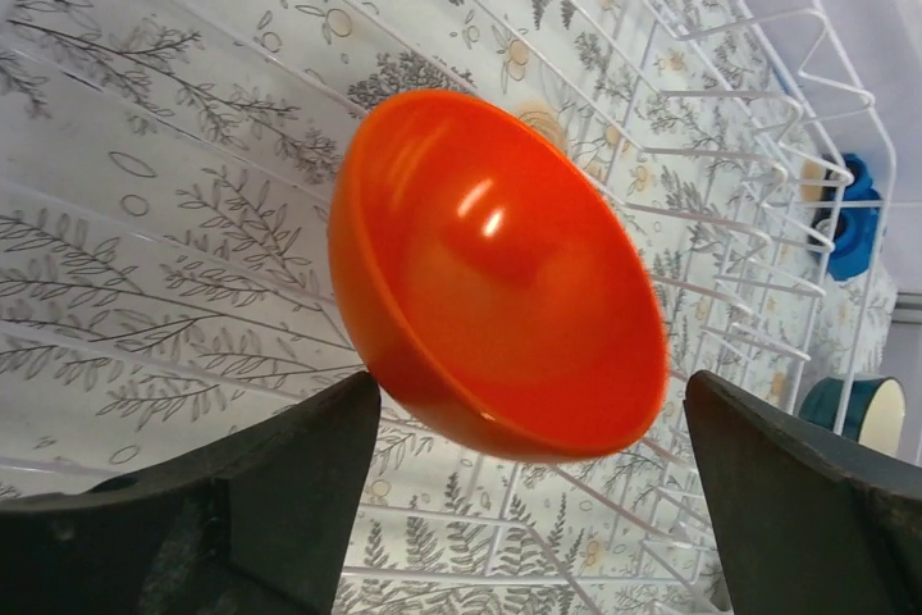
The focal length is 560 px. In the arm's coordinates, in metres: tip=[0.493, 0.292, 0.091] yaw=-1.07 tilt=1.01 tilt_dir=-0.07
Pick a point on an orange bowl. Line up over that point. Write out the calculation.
Orange bowl: at (496, 300)
Spot straight below the gripper: (512, 377)
Gap right in the picture ≈ 0.003 m
Gap up in the picture ≈ 0.021 m
Picture right, in the arm's axes = (cos(yaw), sin(yaw)) = (cos(-1.07), sin(-1.07)) = (0.480, -0.877)
Picture up, in the arm's axes = (-sin(yaw), cos(yaw)) = (0.877, 0.480)
Move = gap right * picture right + gap up * picture up = 0.003 * (0.480, -0.877) + 0.021 * (0.877, 0.480) = (0.020, 0.007) m
New position = tip + move = (0.493, 0.292) + (0.020, 0.007) = (0.513, 0.299) m
Distance to move = sqrt(0.020^2 + 0.007^2) = 0.021 m
Lined up before the move (within 0.02 m)? 0.021 >= 0.02, so no
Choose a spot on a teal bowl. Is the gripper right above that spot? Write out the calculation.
Teal bowl: at (877, 397)
Spot straight below the gripper: (512, 377)
Gap right in the picture ≈ 0.367 m
Gap up in the picture ≈ -0.070 m
Picture right, in the arm's axes = (cos(yaw), sin(yaw)) = (cos(-1.07), sin(-1.07)) = (0.480, -0.877)
Picture up, in the arm's axes = (-sin(yaw), cos(yaw)) = (0.877, 0.480)
Move = gap right * picture right + gap up * picture up = 0.367 * (0.480, -0.877) + (-0.070) * (0.877, 0.480) = (0.115, -0.355) m
New position = tip + move = (0.493, 0.292) + (0.115, -0.355) = (0.608, -0.063) m
Distance to move = sqrt(0.115^2 + (-0.355)^2) = 0.373 m
Lined up (within 0.02 m)? 0.373 >= 0.02, so no
